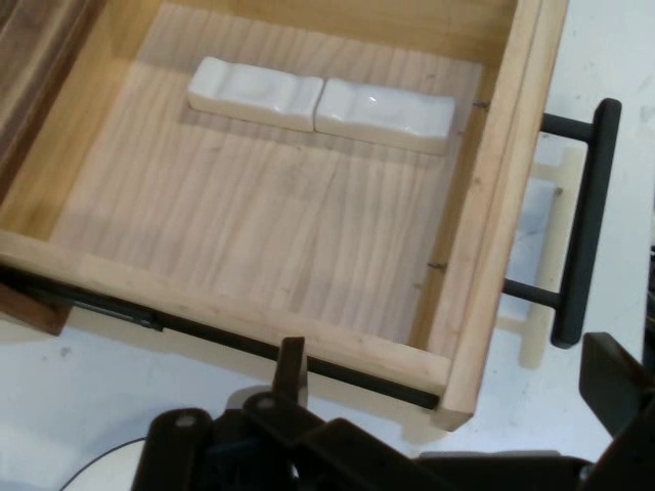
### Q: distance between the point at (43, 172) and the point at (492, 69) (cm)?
36.1cm.

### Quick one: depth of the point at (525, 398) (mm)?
437mm.

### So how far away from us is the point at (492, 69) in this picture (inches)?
19.9in.

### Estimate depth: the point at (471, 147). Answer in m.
0.445m.

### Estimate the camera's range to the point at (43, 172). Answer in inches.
18.5in.

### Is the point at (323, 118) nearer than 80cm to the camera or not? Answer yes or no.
Yes.

